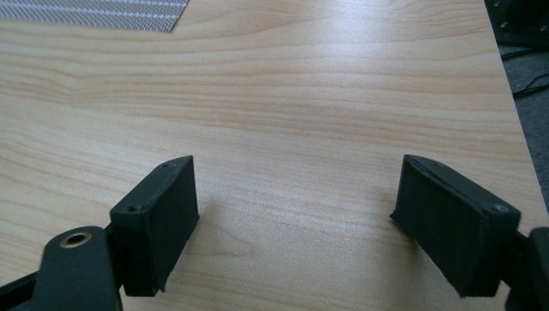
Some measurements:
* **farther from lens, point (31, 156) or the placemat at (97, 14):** placemat at (97, 14)
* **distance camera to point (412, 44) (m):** 0.147
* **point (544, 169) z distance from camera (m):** 0.883
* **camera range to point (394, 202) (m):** 0.106
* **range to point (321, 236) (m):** 0.101
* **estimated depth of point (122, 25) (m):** 0.164
